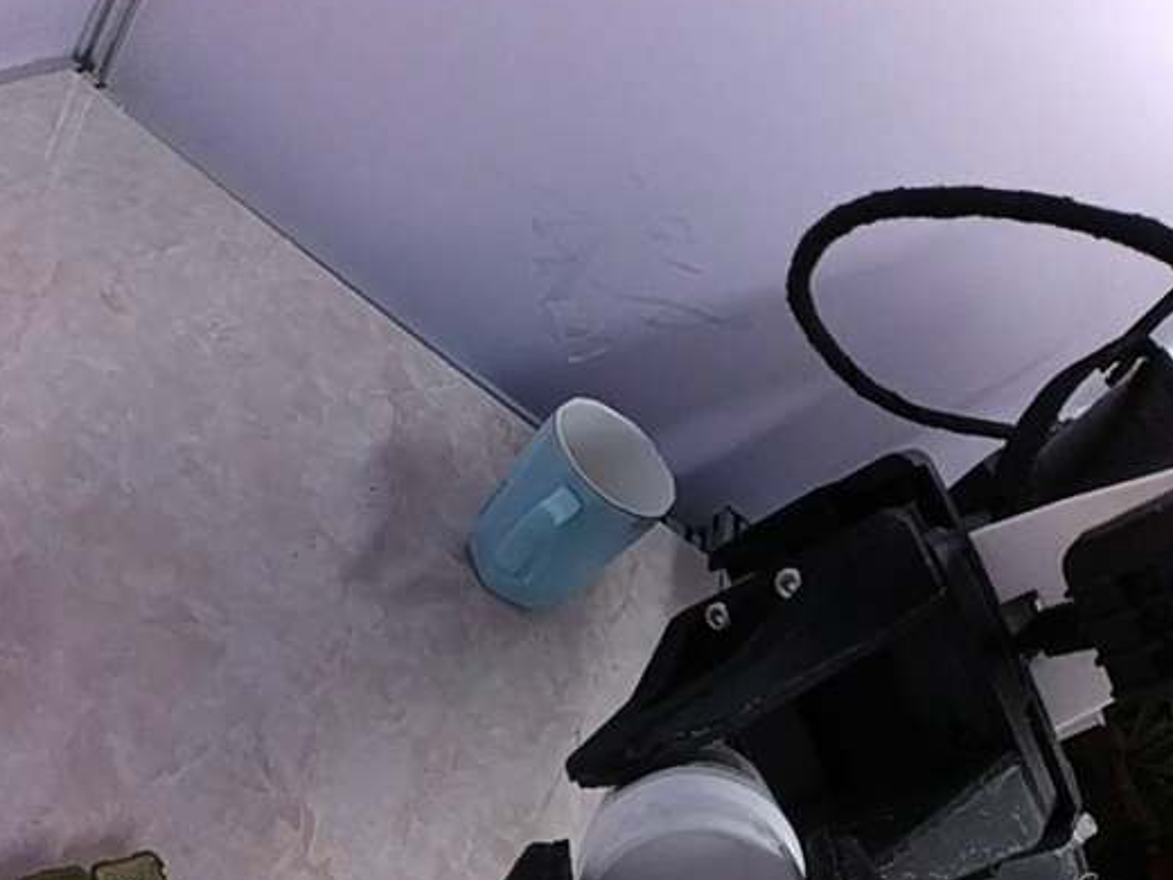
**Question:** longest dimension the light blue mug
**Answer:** around 12.8 centimeters

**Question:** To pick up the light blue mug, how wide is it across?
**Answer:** around 7.2 centimeters

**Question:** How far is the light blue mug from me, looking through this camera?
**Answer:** around 39.6 centimeters

